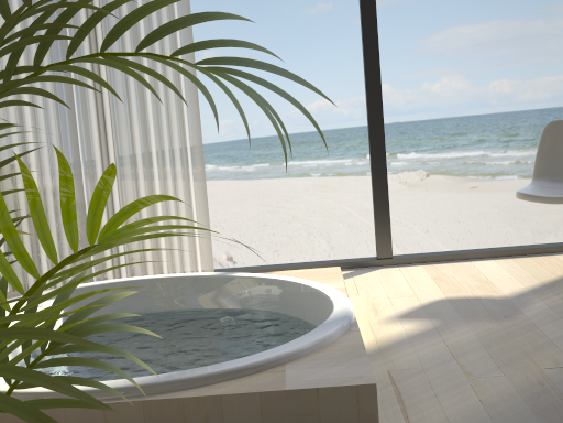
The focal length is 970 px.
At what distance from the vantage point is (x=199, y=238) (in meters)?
4.77

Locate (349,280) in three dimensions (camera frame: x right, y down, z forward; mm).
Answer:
(318, 324, 4607)

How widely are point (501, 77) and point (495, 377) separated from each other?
481 inches

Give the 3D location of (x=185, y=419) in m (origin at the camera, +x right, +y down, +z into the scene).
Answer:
(-0.27, 0.58, 2.70)

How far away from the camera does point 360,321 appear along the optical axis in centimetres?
385

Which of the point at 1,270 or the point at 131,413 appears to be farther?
the point at 131,413

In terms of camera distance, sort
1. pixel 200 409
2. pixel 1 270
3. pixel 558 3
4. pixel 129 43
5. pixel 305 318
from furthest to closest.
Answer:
1. pixel 558 3
2. pixel 129 43
3. pixel 305 318
4. pixel 200 409
5. pixel 1 270

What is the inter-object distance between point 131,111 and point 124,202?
0.44 meters

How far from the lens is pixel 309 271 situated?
426 centimetres

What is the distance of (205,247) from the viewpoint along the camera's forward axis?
4.76 m

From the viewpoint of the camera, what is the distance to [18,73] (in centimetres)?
112

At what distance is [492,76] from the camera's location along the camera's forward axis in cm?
1473

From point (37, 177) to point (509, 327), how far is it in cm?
240

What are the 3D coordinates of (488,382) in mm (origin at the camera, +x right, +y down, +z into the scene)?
(634, 524, 3004)

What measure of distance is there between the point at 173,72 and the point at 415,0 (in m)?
10.7

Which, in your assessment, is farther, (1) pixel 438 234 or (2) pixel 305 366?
(1) pixel 438 234

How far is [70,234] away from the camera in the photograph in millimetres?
1006

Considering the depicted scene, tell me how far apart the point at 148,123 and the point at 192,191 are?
39 centimetres

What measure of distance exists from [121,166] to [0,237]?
0.71 m

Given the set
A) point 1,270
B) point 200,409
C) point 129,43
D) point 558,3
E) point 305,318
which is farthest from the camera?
point 558,3

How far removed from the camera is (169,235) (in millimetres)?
1043

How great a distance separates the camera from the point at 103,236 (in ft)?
3.27

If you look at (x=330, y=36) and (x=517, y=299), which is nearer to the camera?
(x=517, y=299)
